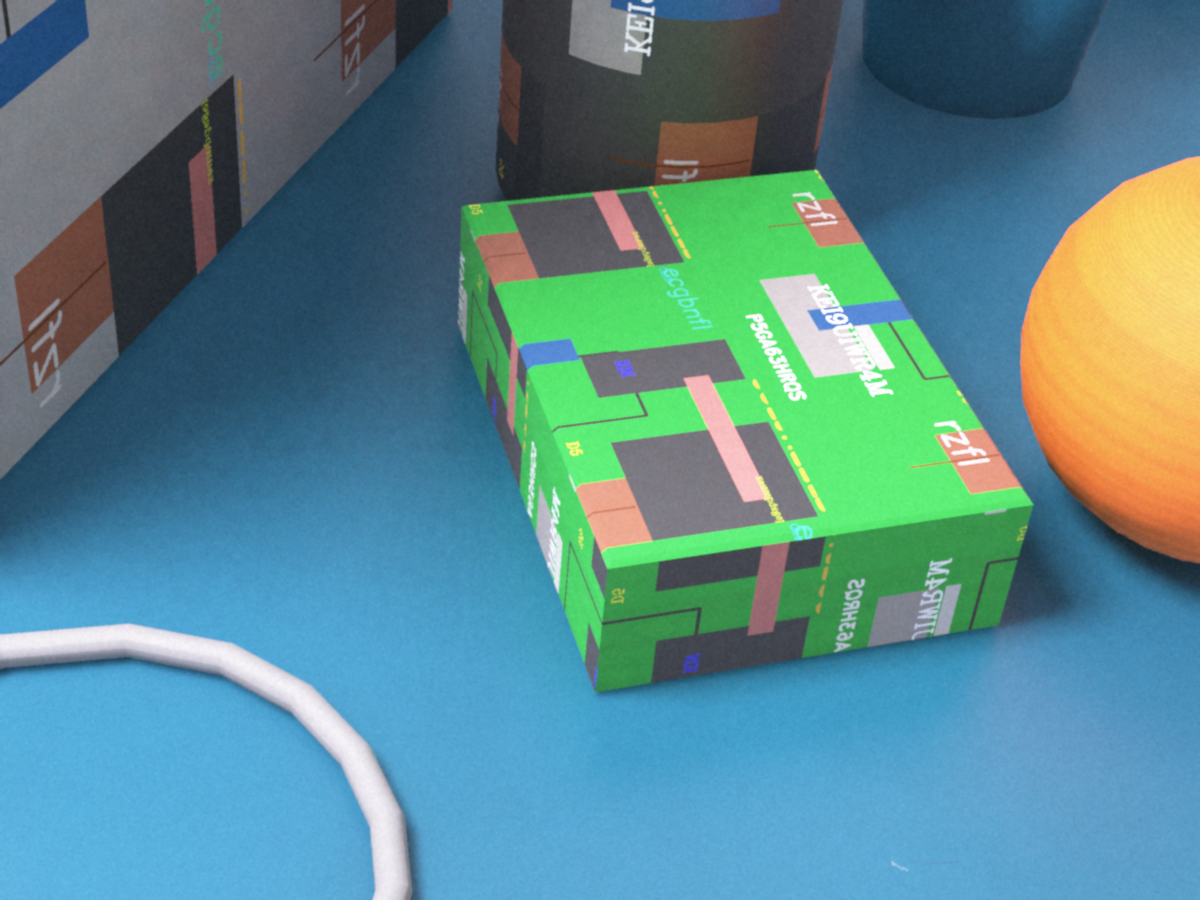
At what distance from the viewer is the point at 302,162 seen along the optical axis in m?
0.396

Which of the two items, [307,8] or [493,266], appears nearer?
[493,266]

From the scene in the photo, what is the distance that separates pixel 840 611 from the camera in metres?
0.300

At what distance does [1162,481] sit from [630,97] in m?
0.114

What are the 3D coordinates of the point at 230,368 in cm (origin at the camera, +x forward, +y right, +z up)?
(34.9, -6.4, 1.4)

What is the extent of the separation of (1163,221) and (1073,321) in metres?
0.020

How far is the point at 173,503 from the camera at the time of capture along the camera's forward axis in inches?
12.68

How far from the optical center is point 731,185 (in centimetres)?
35.4

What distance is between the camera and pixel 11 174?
299 mm

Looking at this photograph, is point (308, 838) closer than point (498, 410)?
Yes

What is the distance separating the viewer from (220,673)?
293mm

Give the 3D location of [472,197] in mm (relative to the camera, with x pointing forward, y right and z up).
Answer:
(394, -25, 50)

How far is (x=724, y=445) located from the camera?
11.83 inches

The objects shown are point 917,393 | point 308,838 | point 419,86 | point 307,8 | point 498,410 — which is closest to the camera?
point 308,838

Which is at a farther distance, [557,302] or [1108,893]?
[557,302]

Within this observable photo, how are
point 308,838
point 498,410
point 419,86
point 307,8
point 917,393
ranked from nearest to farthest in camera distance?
point 308,838 → point 917,393 → point 498,410 → point 307,8 → point 419,86

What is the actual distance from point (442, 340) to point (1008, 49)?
0.142 m

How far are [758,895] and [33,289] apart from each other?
14.6 cm

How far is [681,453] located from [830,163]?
0.438ft

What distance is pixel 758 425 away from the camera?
0.305 metres

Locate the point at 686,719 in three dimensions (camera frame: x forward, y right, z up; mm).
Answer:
(295, 13, -40)

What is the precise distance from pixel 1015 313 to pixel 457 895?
0.556 ft

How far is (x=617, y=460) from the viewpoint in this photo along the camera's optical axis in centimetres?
29.6
